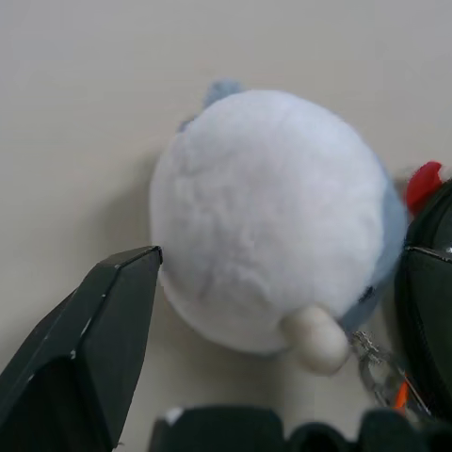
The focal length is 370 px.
[INFO] the blue-and-white plush toy breadth: 7.4 cm
[INFO] the blue-and-white plush toy camera range: 8.9 cm
